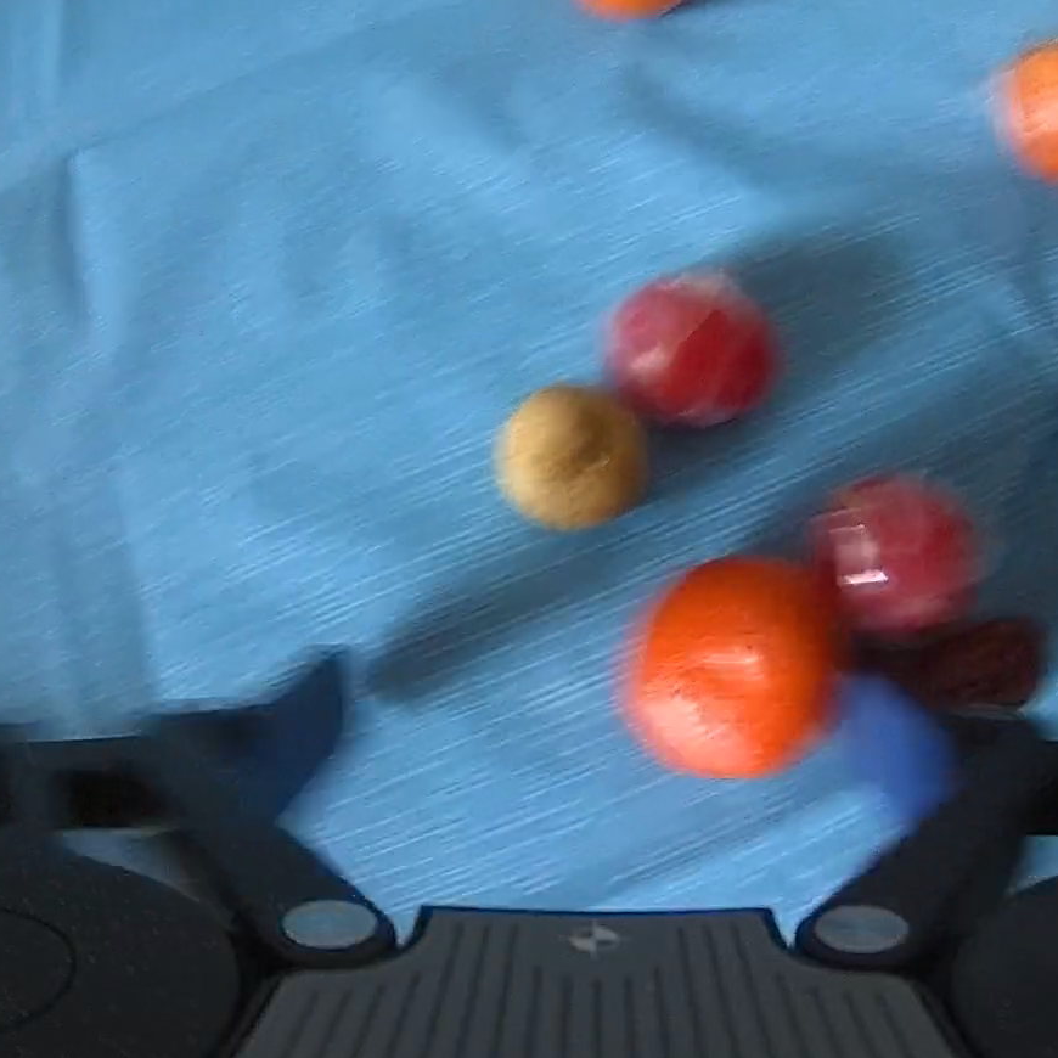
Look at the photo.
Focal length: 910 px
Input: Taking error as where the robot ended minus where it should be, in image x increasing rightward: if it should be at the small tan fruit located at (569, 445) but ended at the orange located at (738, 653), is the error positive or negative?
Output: Positive.
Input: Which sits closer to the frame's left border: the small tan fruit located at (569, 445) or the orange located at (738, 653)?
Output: The small tan fruit.
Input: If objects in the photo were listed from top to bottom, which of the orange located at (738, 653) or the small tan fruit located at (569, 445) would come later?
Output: The orange.
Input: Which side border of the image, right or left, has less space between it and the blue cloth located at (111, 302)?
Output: Left.
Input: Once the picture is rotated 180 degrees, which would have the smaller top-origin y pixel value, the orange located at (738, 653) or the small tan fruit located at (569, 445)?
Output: The orange.
